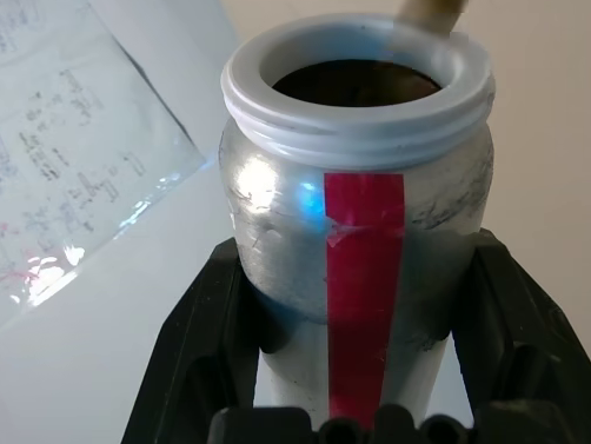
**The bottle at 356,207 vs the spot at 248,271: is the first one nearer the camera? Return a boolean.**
True

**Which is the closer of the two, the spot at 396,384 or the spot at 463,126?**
The spot at 463,126.

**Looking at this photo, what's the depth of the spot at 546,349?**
7.4 centimeters.

